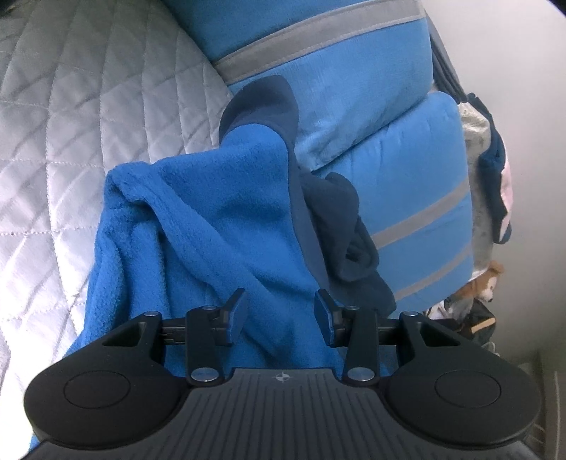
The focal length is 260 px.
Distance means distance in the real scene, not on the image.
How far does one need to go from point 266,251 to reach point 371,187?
0.926 feet

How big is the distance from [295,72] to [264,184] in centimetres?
18.5

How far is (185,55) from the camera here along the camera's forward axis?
238 millimetres

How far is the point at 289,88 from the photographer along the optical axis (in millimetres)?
235

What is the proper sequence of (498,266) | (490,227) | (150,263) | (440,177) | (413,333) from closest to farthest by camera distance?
(413,333)
(150,263)
(440,177)
(490,227)
(498,266)

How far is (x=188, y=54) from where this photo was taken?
0.796 feet

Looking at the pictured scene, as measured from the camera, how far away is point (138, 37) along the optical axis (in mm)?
178

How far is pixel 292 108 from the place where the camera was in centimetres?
22.1

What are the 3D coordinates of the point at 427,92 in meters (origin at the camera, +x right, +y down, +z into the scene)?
(0.236, -0.236, 0.340)

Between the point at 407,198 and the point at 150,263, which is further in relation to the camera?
the point at 407,198

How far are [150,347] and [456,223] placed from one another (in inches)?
22.75

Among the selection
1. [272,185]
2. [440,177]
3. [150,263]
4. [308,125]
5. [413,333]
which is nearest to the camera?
[413,333]

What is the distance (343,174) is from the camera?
40.2 cm

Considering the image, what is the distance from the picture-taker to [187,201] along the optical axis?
0.529 feet

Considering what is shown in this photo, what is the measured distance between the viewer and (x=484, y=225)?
628mm

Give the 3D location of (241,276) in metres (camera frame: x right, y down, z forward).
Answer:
(-0.025, 0.024, 0.153)

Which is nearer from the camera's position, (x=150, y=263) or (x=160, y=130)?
(x=150, y=263)

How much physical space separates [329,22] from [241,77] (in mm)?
132

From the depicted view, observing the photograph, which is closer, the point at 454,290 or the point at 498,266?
the point at 454,290

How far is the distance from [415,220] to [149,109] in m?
0.46

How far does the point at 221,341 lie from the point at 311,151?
12.26 inches

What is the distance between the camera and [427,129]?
0.36 metres

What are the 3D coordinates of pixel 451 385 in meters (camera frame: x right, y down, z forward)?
(0.042, 0.037, 0.048)
